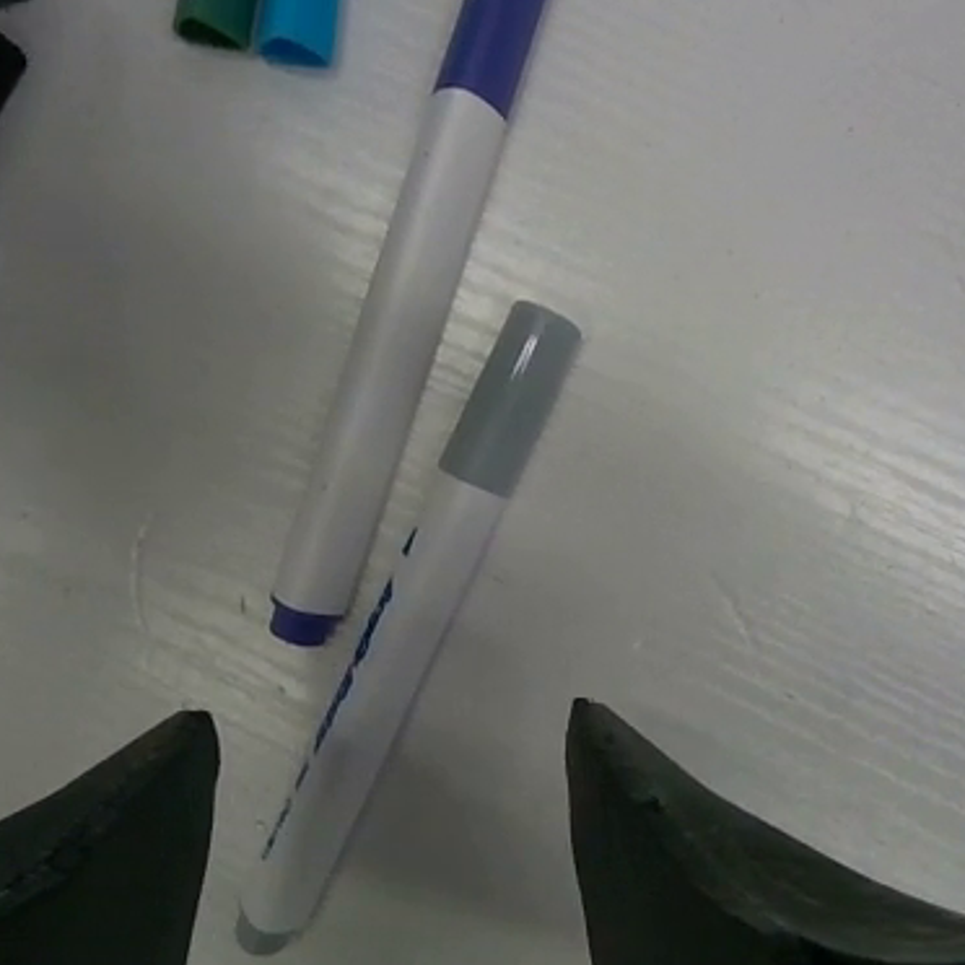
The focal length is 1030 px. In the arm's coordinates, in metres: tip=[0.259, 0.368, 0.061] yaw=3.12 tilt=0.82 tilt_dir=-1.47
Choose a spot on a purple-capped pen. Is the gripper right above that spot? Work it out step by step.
Purple-capped pen: pixel (457, 151)
Where the gripper would land: (418, 701)
Gap right in the picture ≈ 0.008 m
Gap up in the picture ≈ 0.090 m
Picture right, in the arm's axes = (cos(yaw), sin(yaw)) = (cos(3.12), sin(3.12)) = (-1.000, 0.022)
Picture up, in the arm's axes = (-sin(yaw), cos(yaw)) = (-0.022, -1.000)
Move = gap right · picture right + gap up · picture up = 0.008 · (-1.000, 0.022) + 0.090 · (-0.022, -1.000) = (-0.010, -0.090) m
Goal = tip + move = (0.259, 0.368) + (-0.010, -0.090) = (0.249, 0.278) m
Length of the move = √((-0.010)² + (-0.090)²) = 0.091 m
Lined up (within 0.02 m)? 0.091 ≥ 0.02, so no
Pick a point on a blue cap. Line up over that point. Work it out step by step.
Blue cap: pixel (297, 35)
Where the gripper would land: (418, 701)
Gap right in the picture ≈ -0.016 m
Gap up in the picture ≈ 0.107 m
Picture right, in the arm's axes = (cos(yaw), sin(yaw)) = (cos(3.12), sin(3.12)) = (-1.000, 0.022)
Picture up, in the arm's axes = (-sin(yaw), cos(yaw)) = (-0.022, -1.000)
Move = gap right · picture right + gap up · picture up = -0.016 · (-1.000, 0.022) + 0.107 · (-0.022, -1.000) = (0.014, -0.107) m
Goal = tip + move = (0.259, 0.368) + (0.014, -0.107) = (0.273, 0.261) m
Length of the move = √(0.014² + (-0.107)²) = 0.108 m
Already lined up (within 0.02 m)? 0.108 ≥ 0.02, so no
